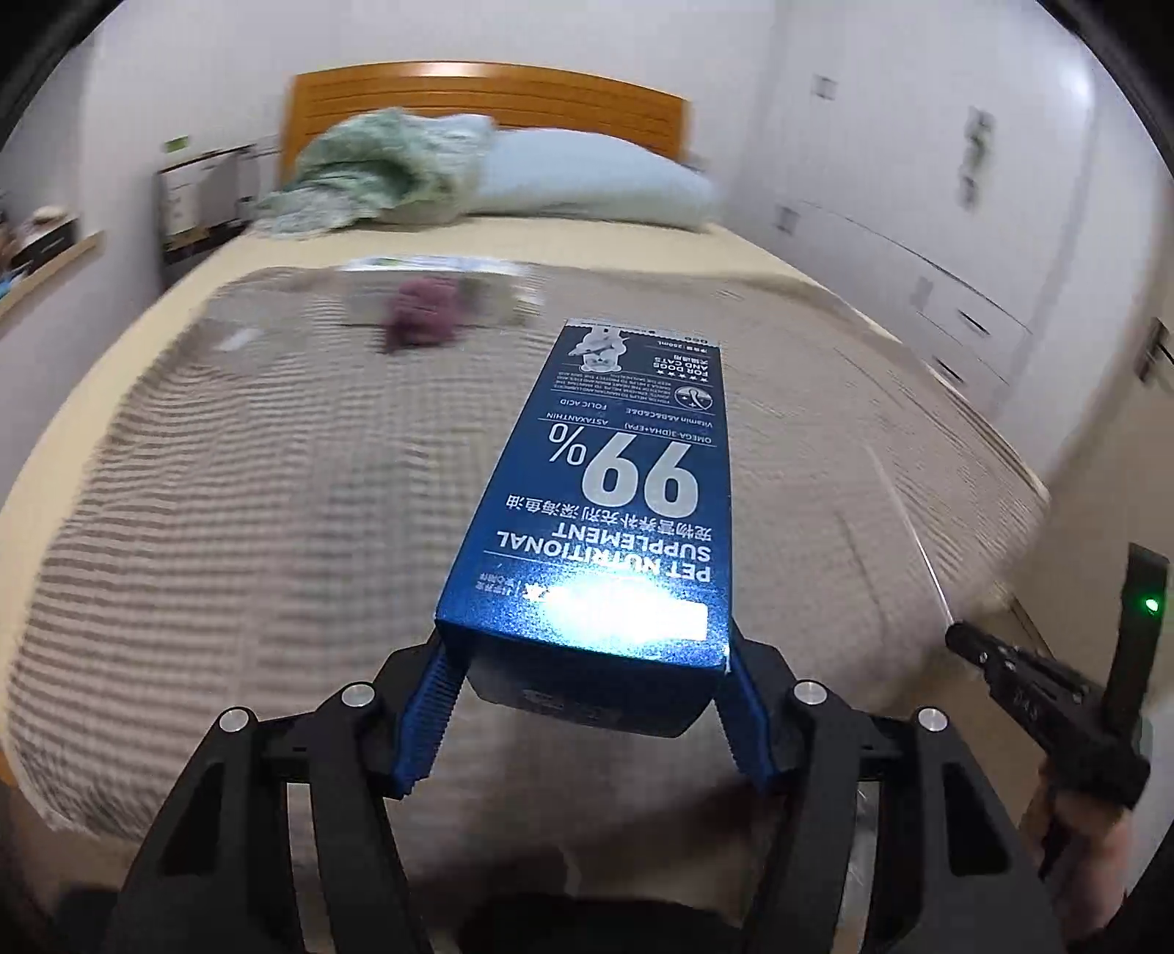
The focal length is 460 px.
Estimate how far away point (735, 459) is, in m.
0.371
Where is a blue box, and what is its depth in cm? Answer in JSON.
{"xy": [585, 597], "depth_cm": 8.4}
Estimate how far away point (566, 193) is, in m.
1.080
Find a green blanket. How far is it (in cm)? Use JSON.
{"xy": [397, 166], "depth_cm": 77.0}
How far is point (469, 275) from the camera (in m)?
0.438
